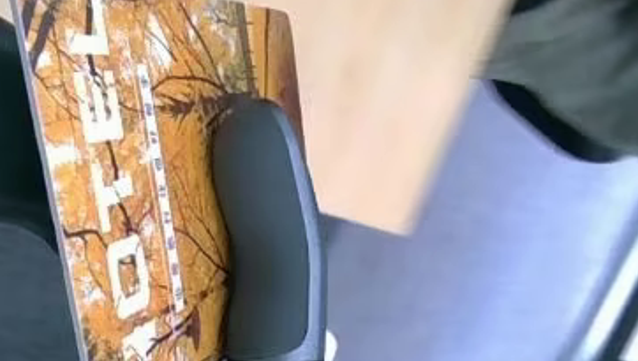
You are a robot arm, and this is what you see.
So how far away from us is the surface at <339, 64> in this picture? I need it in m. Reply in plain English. Estimated at 0.507 m.
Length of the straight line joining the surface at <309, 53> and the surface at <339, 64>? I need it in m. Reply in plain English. I'd say 0.028 m.
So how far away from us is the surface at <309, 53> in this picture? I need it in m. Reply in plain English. Roughly 0.486 m.
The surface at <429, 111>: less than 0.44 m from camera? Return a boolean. false
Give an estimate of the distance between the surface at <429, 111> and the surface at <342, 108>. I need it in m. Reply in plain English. Close to 0.093 m.
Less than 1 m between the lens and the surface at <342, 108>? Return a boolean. true
